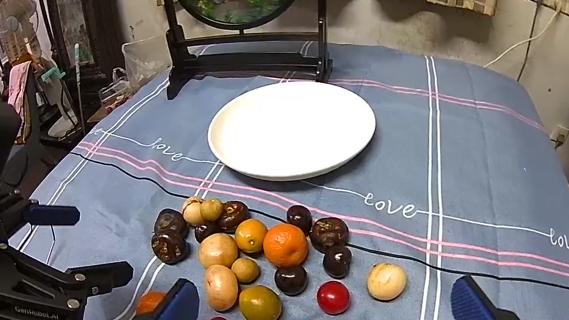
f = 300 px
**Question:** Camera-relative depth: does the orange at 285,244 move closer or farther to get to the white plate at 293,130?
a: farther
b: closer
**Answer:** a

**Question:** Is the width of the orange at 285,244 under 0.03 m?
a: No
b: Yes
**Answer:** a

**Question:** Which way, closer to the camera or farther from it, must the round fruit at 260,303 be carried to arrive at the white plate at 293,130?
a: farther
b: closer
**Answer:** a

